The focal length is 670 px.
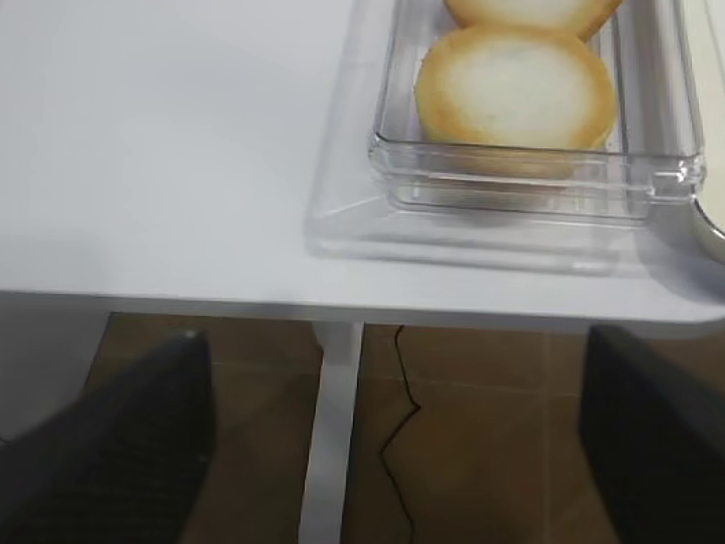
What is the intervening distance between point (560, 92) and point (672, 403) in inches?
9.65

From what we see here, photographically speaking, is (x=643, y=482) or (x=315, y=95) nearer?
(x=643, y=482)

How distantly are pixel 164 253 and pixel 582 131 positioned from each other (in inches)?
7.92

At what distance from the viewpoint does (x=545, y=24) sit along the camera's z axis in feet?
1.116

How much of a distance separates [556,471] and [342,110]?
0.824 meters

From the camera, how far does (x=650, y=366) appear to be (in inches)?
3.90

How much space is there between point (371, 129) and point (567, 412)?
2.739 ft

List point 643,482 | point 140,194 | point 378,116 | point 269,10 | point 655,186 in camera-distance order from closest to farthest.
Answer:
point 643,482, point 655,186, point 378,116, point 140,194, point 269,10

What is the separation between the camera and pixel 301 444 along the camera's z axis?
1081mm

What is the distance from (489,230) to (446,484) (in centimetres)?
79.2

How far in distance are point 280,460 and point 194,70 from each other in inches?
31.52

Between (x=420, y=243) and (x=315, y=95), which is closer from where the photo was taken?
(x=420, y=243)

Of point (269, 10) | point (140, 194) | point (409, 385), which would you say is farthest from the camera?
point (409, 385)

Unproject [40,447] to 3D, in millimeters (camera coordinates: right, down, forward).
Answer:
(-37, 20, 81)

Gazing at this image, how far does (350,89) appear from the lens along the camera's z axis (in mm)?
367

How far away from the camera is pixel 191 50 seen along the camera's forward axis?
39.4cm

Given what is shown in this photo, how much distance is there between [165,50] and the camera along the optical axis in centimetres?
39.6

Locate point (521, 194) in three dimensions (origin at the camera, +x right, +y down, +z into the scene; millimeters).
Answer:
(69, -34, 289)

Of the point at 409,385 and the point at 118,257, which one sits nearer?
the point at 118,257

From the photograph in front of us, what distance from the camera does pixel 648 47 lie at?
0.357 meters

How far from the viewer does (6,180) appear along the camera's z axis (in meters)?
0.355

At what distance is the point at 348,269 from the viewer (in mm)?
309

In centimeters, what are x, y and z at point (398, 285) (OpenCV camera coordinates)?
(1.6, 0.6, 30.3)
